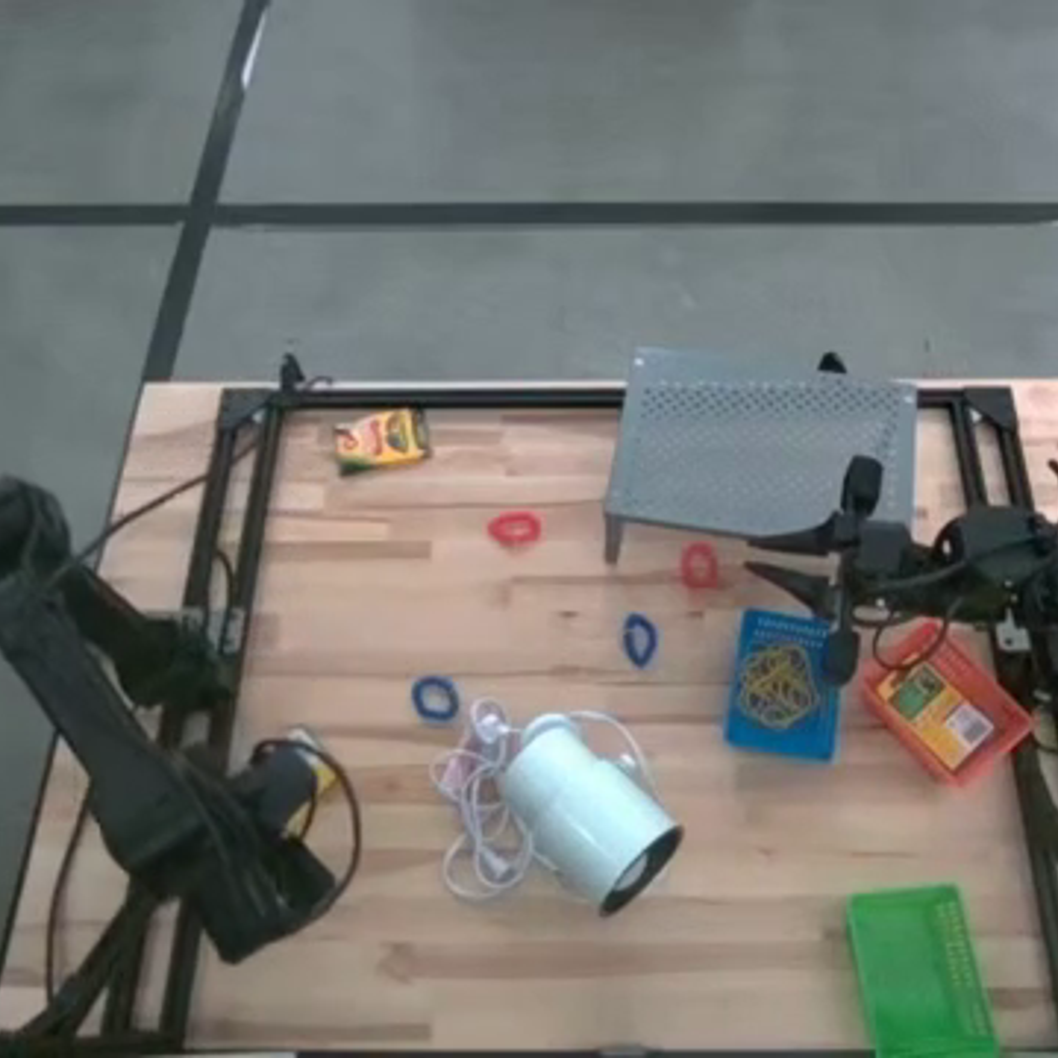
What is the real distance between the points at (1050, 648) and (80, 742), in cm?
83.8
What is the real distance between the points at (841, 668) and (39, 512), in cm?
62.1
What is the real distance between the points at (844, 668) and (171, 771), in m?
0.50
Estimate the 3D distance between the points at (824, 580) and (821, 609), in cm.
2.4
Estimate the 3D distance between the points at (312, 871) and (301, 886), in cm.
1.5
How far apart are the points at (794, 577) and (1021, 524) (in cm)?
17.8
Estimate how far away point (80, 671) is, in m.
0.65
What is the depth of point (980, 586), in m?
0.70
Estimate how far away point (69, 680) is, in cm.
64.6
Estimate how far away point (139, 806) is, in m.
0.65
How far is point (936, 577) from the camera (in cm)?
74.8
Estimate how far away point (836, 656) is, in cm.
73.7
